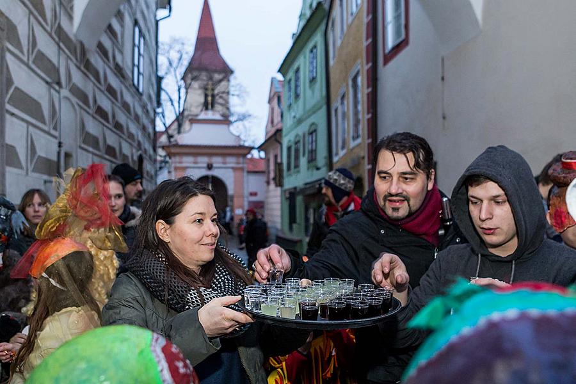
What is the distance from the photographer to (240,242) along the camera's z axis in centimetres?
2358

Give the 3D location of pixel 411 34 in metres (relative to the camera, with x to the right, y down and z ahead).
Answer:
(2.26, -2.88, 9.27)

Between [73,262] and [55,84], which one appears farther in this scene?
[55,84]

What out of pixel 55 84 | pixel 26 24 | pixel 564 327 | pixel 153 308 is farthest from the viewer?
pixel 55 84

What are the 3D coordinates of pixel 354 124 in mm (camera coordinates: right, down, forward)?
(1813, -1830, 13773)

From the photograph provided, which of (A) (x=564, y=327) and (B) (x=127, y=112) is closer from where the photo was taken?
(A) (x=564, y=327)

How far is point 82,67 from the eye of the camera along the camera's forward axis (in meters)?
8.23

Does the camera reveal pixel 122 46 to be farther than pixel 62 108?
Yes

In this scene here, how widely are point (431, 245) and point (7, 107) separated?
4.64 m

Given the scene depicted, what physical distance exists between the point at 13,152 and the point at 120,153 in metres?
6.48

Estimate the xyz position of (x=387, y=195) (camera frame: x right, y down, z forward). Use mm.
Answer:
(518, 18, 2646)

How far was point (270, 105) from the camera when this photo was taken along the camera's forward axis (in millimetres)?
42656

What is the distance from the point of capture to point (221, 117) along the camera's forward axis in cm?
3644

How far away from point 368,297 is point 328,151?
50.6 ft

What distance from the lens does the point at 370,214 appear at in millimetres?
2846

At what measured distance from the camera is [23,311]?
3.07m

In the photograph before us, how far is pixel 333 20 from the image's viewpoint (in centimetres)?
1744

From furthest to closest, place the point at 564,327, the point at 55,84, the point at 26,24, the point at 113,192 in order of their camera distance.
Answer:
the point at 55,84, the point at 26,24, the point at 113,192, the point at 564,327

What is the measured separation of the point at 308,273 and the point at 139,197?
434 cm

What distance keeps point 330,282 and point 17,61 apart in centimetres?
483

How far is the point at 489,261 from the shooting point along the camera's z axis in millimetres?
2109

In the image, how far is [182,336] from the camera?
5.82ft

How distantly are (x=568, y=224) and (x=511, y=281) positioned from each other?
688mm
